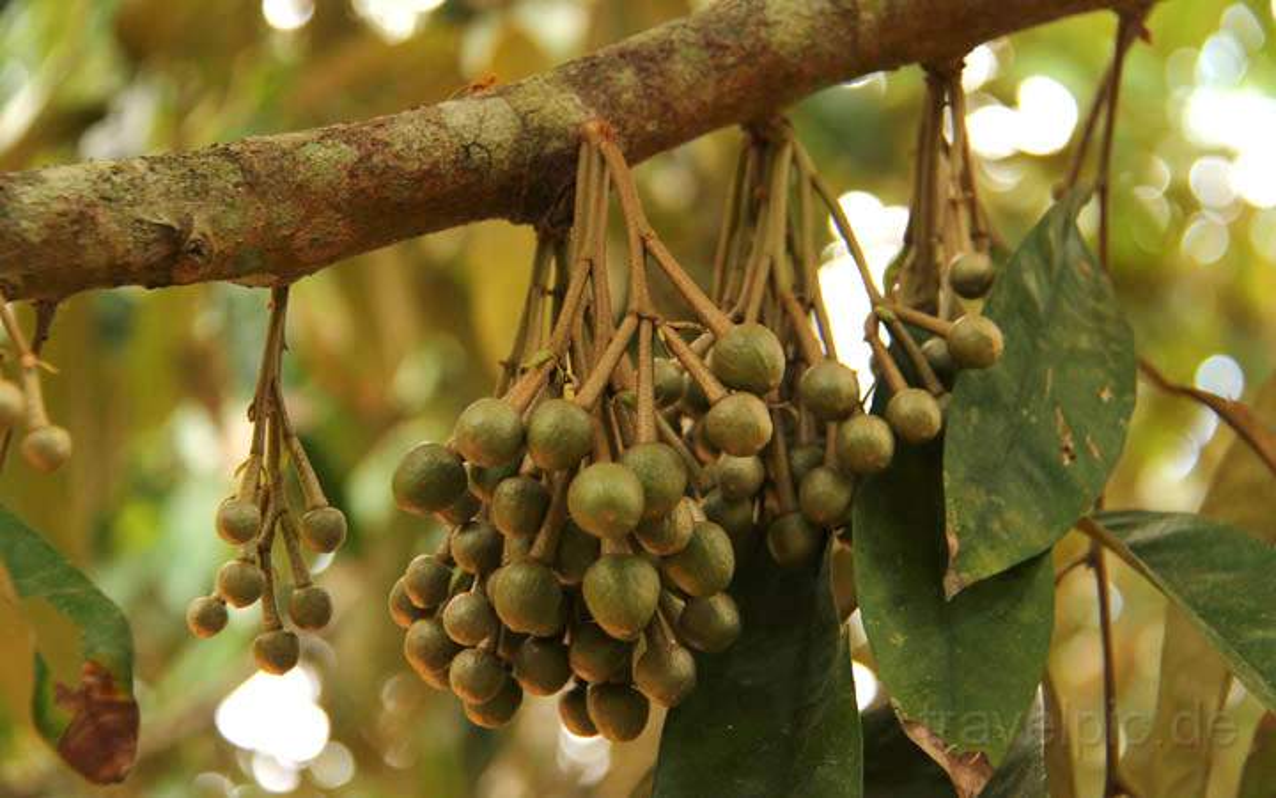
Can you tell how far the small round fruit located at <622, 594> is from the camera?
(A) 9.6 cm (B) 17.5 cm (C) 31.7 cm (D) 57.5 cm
D

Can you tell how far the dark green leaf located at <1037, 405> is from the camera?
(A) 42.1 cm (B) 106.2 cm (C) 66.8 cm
C

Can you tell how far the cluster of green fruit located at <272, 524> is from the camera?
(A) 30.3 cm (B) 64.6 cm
B

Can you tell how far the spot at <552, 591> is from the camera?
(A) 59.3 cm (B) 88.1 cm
A

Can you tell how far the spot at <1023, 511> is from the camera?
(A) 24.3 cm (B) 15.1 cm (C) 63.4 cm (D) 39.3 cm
C

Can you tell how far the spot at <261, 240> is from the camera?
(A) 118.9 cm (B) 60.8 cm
B

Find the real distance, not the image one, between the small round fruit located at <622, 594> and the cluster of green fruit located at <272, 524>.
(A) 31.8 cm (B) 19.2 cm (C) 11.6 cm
C

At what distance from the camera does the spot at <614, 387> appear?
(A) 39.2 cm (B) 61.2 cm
B

